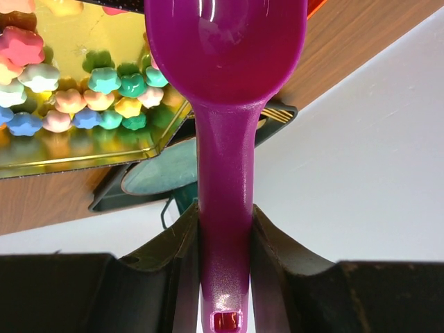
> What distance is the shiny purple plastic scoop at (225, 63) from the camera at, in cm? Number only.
8.9
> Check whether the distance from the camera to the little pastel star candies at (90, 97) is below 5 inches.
Nope
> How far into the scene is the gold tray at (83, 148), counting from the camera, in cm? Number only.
25.0
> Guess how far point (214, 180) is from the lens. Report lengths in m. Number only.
0.103
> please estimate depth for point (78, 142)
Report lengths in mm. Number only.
251
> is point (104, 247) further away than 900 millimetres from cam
Nope
